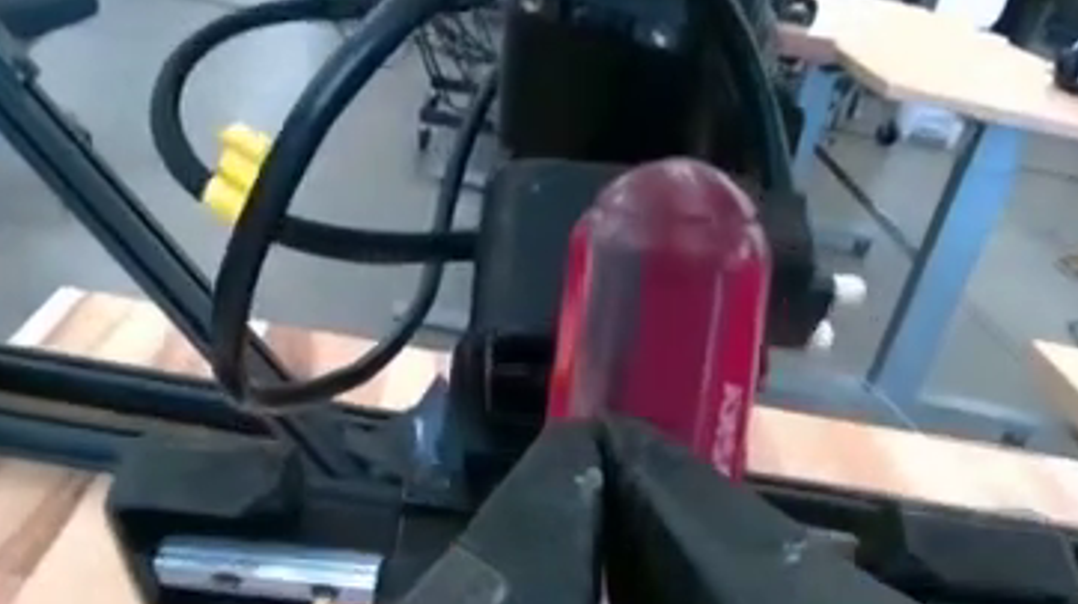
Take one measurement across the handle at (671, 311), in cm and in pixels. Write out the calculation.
Actual size: about 2.6 cm
Endpoints: (564, 296), (764, 325)
Size in the image = sqrt((764 - 564)^2 + (325 - 296)^2) = 202 px
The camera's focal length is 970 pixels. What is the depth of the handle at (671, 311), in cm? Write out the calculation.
Depth = focal length * actual size / size in the image = 970 * 2.6 / 202 = 12.5 cm
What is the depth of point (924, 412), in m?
2.323
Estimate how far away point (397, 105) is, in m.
3.733
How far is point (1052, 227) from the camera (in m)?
3.911
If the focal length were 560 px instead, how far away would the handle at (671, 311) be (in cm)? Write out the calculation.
Depth = focal length * actual size / size in the image = 560 * 2.6 / 202 = 7.2 cm
